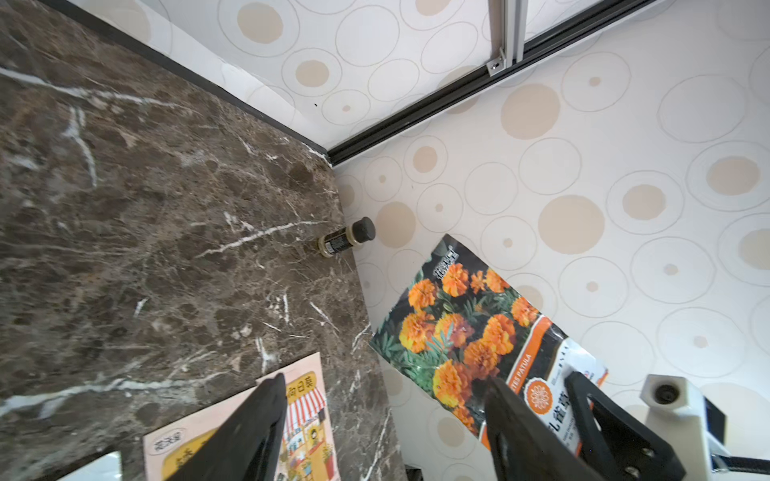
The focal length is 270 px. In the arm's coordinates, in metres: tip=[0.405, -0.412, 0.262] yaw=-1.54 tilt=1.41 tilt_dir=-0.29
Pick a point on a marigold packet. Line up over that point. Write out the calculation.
Marigold packet: at (461, 331)
Spot straight below the gripper: (58, 445)
Gap right in the image ≈ 0.126 m
Gap up in the image ≈ 0.071 m
Image right, in the arm's axes = (cos(yaw), sin(yaw)) = (cos(-1.54), sin(-1.54)) = (0.031, -1.000)
Image up, in the arm's axes = (-sin(yaw), cos(yaw)) = (1.000, 0.031)
Move = gap right * image right + gap up * image up = 0.126 * (0.031, -1.000) + 0.071 * (1.000, 0.031) = (0.075, -0.124) m
Target = tip + move = (0.405, -0.412) + (0.075, -0.124) = (0.480, -0.536) m
Length of the move = sqrt(0.075^2 + (-0.124)^2) = 0.145 m
Already lined up (within 0.02 m)? 0.145 >= 0.02, so no
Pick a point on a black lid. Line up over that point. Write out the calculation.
Black lid: at (365, 231)
Spot straight below the gripper: (58, 445)
Gap right in the image ≈ 0.186 m
Gap up in the image ≈ 0.295 m
Image right, in the arm's axes = (cos(yaw), sin(yaw)) = (cos(-1.54), sin(-1.54)) = (0.031, -1.000)
Image up, in the arm's axes = (-sin(yaw), cos(yaw)) = (1.000, 0.031)
Move = gap right * image right + gap up * image up = 0.186 * (0.031, -1.000) + 0.295 * (1.000, 0.031) = (0.301, -0.177) m
Target = tip + move = (0.405, -0.412) + (0.301, -0.177) = (0.706, -0.589) m
Length of the move = sqrt(0.301^2 + (-0.177)^2) = 0.349 m
Already lined up (within 0.02 m)? 0.349 >= 0.02, so no
